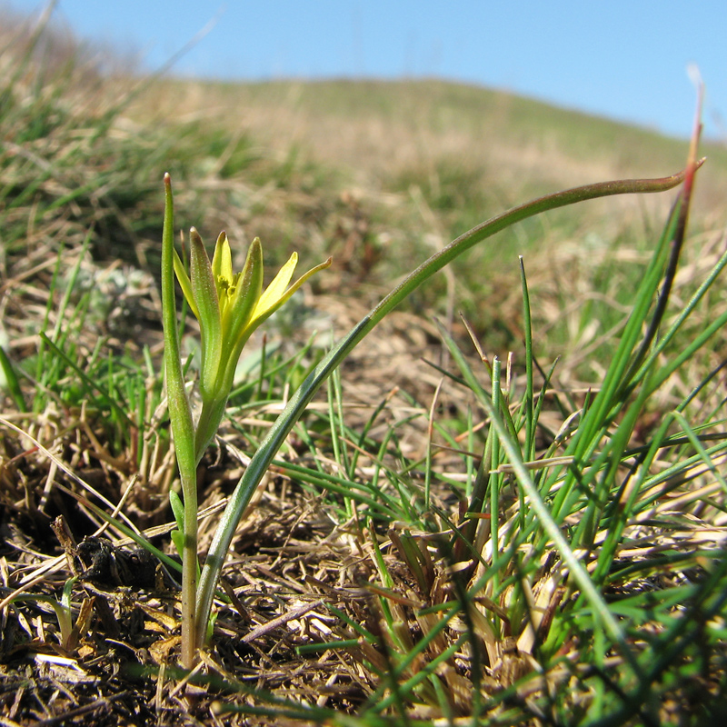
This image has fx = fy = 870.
How far off is the yellow flower from whoever took this picture?
Answer: about 107 mm
Need the yellow flower's length.
Answer: about 21 mm
Say how far the yellow flower seen at (231, 305) is from the yellow petal seen at (276, 287).
Answer: about 6 mm
